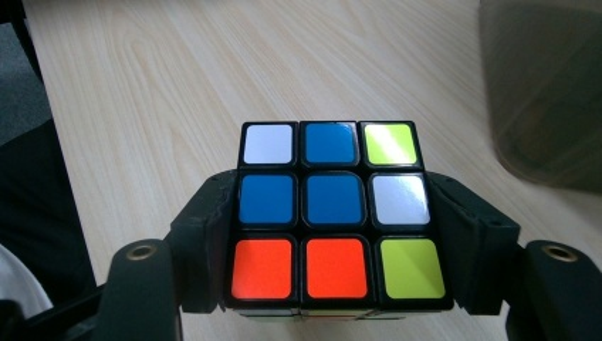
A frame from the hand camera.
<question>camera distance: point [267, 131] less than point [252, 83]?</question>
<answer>Yes</answer>
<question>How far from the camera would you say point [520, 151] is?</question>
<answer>About 19.3 centimeters</answer>
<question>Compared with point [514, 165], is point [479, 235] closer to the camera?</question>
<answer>Yes</answer>
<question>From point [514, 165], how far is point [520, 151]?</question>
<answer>About 1.0 centimeters</answer>
